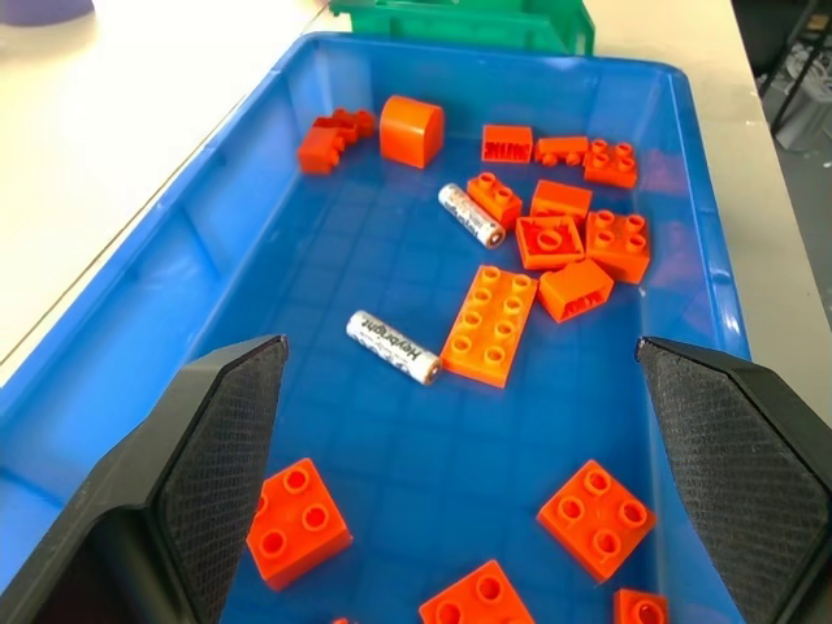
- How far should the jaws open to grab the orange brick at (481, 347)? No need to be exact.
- 29 millimetres.
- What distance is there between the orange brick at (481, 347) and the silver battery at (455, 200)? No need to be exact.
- 95 millimetres.
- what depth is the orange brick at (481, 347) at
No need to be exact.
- 221 millimetres.
